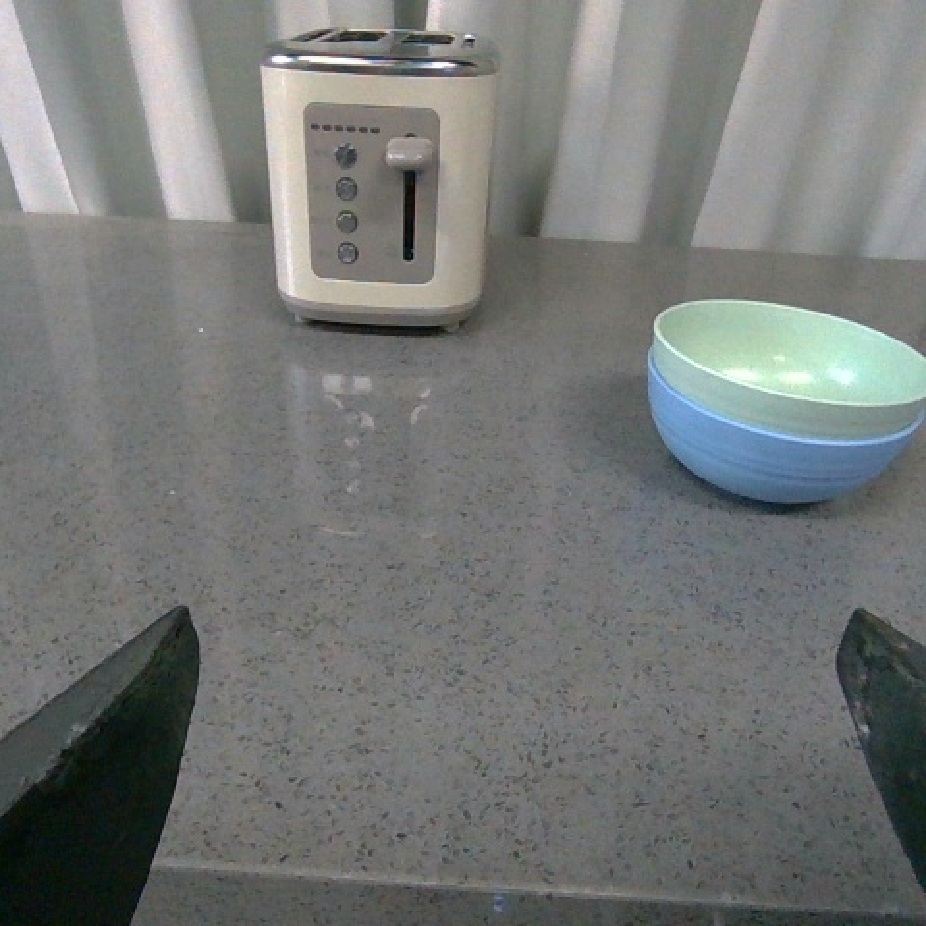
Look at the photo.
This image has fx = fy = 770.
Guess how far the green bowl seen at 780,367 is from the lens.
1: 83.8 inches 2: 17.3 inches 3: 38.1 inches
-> 2
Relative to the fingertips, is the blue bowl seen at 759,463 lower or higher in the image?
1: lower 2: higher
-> 2
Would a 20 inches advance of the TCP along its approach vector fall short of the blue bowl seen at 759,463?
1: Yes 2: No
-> 2
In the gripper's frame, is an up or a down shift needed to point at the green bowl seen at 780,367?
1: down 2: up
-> 1
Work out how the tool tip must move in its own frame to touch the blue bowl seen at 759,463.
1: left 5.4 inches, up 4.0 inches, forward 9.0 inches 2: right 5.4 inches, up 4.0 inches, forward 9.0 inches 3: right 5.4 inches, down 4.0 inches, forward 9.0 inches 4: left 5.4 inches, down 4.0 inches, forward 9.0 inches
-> 3
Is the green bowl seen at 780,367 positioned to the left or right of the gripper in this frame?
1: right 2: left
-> 1
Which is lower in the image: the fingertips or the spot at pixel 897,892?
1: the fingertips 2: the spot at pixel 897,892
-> 2
